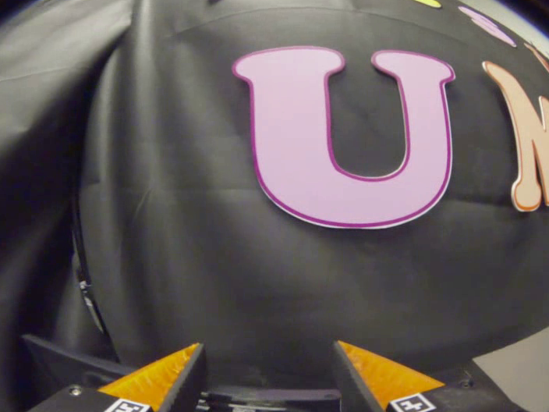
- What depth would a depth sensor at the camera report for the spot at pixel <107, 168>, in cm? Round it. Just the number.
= 29
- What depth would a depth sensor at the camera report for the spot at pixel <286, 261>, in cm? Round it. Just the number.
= 32
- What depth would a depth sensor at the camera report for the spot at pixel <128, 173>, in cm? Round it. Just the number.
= 30
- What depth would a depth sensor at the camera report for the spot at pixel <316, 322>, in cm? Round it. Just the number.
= 32
